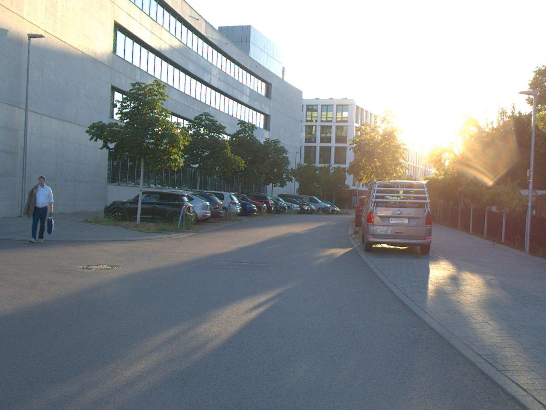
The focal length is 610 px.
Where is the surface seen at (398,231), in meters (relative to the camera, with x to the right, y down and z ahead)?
(3.43, 0.69, 16.77)

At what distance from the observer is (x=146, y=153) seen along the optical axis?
23846 mm

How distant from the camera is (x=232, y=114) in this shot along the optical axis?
6016 centimetres

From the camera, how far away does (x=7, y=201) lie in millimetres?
24334

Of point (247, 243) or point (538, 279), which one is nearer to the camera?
point (538, 279)

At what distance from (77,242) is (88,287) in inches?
342

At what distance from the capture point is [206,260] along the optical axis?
46.9ft

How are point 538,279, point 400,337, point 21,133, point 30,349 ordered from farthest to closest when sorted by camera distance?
point 21,133
point 538,279
point 400,337
point 30,349

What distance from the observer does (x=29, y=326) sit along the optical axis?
710 centimetres

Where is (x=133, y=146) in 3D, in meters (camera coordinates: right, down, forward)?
(-5.38, -2.13, 23.62)

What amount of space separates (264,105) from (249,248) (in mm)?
52124

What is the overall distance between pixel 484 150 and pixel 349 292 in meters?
26.8

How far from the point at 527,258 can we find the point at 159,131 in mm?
14417

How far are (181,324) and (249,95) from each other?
57.5 metres

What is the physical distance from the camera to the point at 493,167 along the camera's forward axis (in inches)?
1392

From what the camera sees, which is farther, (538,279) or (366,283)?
(538,279)

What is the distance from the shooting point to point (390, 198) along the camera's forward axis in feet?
54.9

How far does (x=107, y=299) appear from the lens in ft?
30.1

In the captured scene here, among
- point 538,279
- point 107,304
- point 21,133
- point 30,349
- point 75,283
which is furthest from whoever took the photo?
point 21,133

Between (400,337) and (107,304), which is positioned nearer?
(400,337)

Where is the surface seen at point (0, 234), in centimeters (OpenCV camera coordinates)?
(-842, 85, 1904)

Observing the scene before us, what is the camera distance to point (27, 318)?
7.49 meters

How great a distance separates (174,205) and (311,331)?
1943 centimetres
